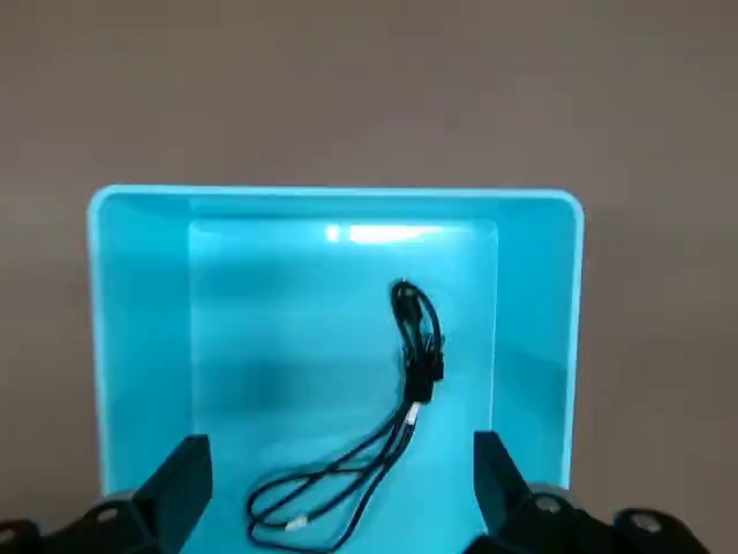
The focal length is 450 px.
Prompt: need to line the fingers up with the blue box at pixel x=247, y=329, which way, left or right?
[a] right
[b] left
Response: b

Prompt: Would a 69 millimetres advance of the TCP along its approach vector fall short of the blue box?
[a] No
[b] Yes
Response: b

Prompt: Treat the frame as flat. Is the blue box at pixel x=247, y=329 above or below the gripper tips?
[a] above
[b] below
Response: a

